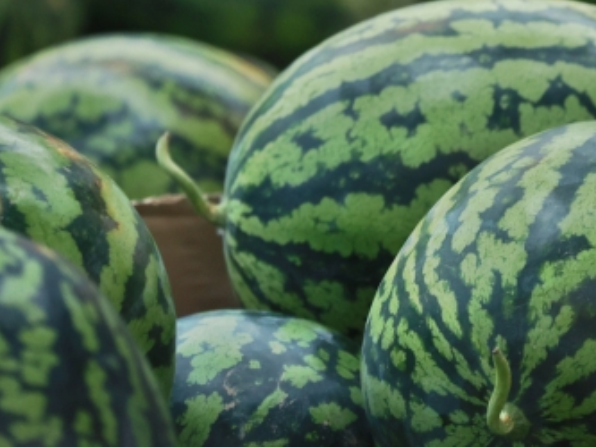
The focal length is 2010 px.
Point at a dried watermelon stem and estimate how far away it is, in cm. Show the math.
Pixel: (190, 186)
Edge pixels: (158, 140), (222, 227)
Apparent size = √((222 − 158)² + (227 − 140)²) = 108 px
True size ≈ 6.2 cm
Distance from the camera = focal length × true size / apparent size = 2010 × 6.2 / 108 = 115.4 cm
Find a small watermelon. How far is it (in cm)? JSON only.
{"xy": [432, 129], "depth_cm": 109.8}
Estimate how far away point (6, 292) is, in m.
0.799
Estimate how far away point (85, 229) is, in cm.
93.8
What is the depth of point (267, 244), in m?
1.116
